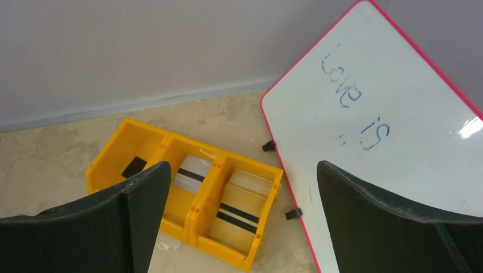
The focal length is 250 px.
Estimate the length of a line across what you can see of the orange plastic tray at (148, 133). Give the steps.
Physical span ~ 18.3 cm
Edge pixels: (164, 232), (197, 141)
Span in the image = sqrt((197 - 164)**2 + (232 - 141)**2) = 97 px
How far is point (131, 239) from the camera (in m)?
0.098
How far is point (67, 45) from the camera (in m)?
0.497
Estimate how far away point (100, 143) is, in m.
0.607
